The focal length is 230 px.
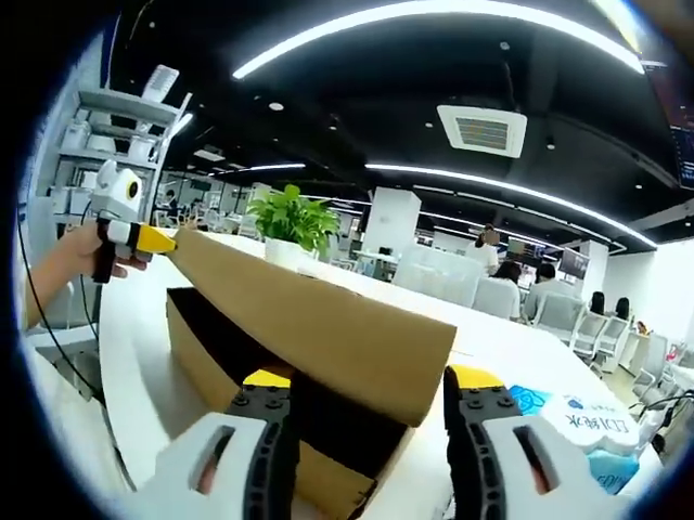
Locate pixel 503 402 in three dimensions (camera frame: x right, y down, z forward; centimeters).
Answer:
(5.1, 5.2, 6.2)

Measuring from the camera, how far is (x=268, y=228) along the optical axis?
0.778m

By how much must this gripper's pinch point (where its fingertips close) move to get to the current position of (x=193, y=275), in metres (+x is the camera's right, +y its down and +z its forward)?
(-0.142, -0.046, 0.009)

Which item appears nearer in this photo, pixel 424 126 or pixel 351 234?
pixel 424 126

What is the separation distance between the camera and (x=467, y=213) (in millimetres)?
5109

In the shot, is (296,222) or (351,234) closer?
(296,222)

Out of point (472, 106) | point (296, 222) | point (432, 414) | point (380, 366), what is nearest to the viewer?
point (380, 366)

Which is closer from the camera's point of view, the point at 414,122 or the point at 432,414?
the point at 432,414

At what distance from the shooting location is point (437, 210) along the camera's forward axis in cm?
526.5

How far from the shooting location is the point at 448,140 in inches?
108.33

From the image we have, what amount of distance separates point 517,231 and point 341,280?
17.816 feet

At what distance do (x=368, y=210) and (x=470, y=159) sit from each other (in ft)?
9.297

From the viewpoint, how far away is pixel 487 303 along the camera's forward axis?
59.32 inches

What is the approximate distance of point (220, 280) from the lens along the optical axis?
0.123 meters

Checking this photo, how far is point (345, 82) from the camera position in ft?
6.631

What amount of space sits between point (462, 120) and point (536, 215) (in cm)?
369.4

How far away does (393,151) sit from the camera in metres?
3.552

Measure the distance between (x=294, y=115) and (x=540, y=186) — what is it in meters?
4.226

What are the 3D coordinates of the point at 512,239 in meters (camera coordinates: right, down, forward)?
(2.247, -0.370, 2.973)

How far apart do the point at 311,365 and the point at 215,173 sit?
651.8 centimetres

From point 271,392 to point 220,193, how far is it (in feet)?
20.661

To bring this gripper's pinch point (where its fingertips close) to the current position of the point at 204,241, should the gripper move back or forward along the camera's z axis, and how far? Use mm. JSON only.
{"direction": "forward", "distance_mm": 28}

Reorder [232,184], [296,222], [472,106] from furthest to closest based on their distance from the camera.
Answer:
1. [232,184]
2. [472,106]
3. [296,222]

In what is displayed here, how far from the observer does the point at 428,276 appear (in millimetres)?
1201

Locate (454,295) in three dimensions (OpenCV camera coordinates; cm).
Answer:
(46.2, 16.2, 111.6)

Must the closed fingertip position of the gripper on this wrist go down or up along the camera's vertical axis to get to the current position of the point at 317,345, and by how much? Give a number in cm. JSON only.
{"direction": "up", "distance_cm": 2.4}

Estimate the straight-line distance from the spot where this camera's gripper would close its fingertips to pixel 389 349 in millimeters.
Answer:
56
